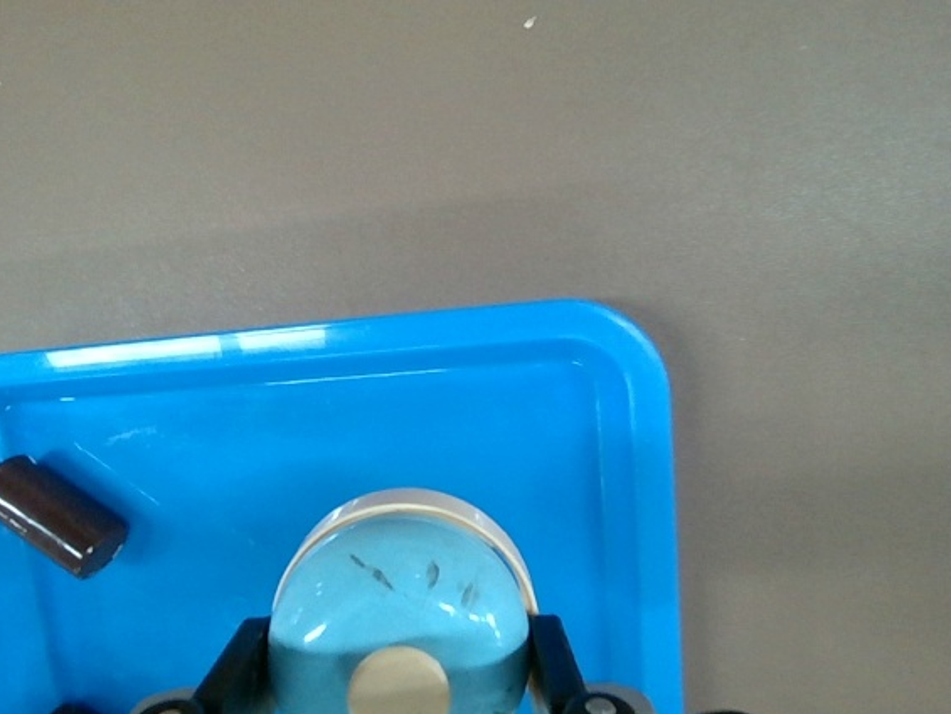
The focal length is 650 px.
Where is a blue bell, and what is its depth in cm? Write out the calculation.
Pixel: (399, 666)
Edges: (271, 624), (527, 651)
Size in the image = sqrt((527 - 271)^2 + (651 - 624)^2) = 257 px
Physical size ≈ 5.3 cm
Distance = focal length * physical size / size in the image = 650 * 5.3 / 257 = 13.4 cm
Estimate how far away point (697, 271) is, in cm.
24.8
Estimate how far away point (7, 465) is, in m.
0.30
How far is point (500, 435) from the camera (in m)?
0.27
